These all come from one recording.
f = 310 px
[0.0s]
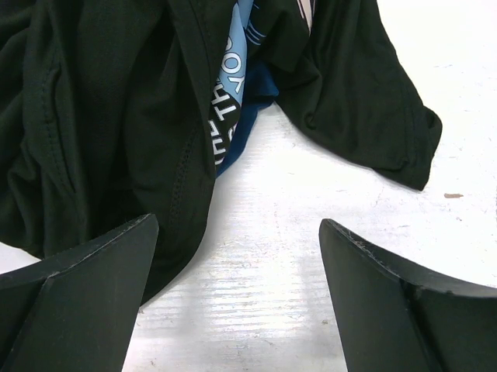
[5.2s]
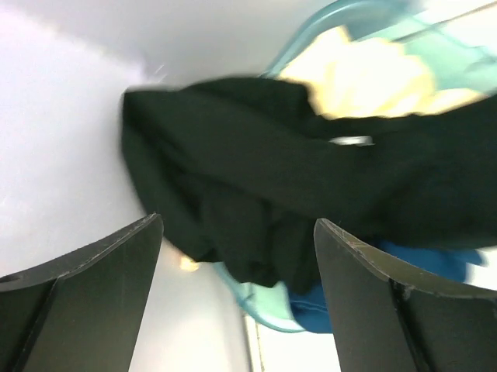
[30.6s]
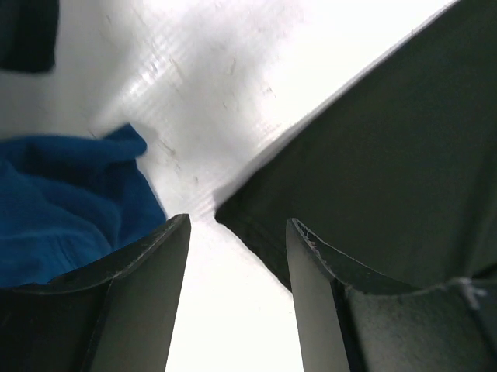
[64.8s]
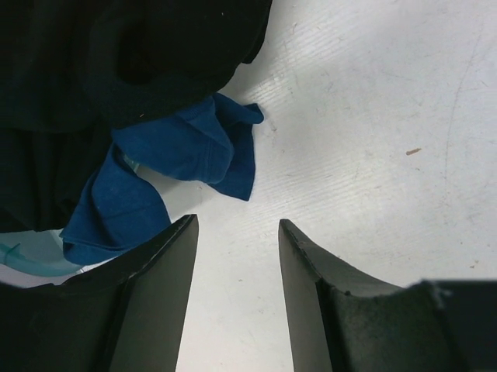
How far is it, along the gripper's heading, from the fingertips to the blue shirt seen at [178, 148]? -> 8.1 cm ahead.
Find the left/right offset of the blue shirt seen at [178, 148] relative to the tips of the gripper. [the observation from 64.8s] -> About 4.5 cm to the left, I think.
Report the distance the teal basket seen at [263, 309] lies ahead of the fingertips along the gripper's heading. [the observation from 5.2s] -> That'd be 3.7 cm.
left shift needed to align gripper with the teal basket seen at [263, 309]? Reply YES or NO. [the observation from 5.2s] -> NO.
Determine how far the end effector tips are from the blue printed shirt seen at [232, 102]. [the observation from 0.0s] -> 7.7 cm in a straight line.
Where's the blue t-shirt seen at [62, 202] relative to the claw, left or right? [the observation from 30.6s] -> I'm going with left.
